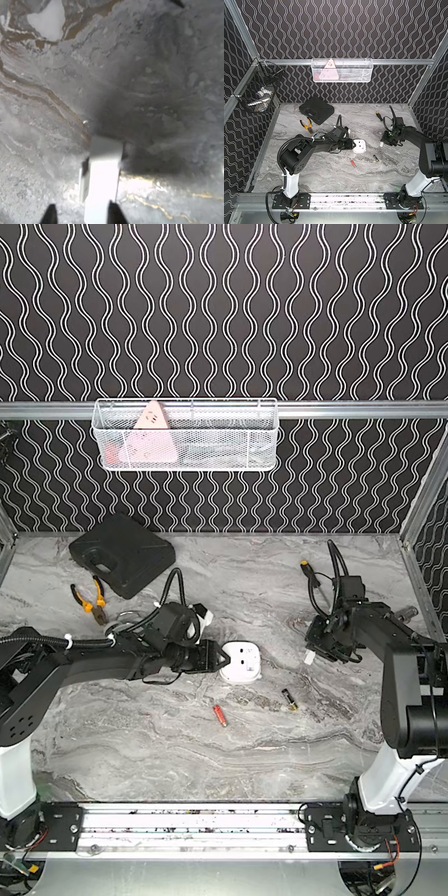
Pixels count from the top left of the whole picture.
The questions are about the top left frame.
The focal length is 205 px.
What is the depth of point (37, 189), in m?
0.136
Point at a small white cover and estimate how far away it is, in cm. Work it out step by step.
Location: (101, 173)
Opposite edges: (79, 180), (118, 186)
Size in pixels = √((118 − 79)² + (186 − 180)²) = 39 px
Actual size ≈ 2.3 cm
Distance from the camera = focal length × actual size / size in pixels = 205 × 2.3 / 39 = 12.1 cm
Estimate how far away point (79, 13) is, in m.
0.098
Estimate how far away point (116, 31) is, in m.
0.094
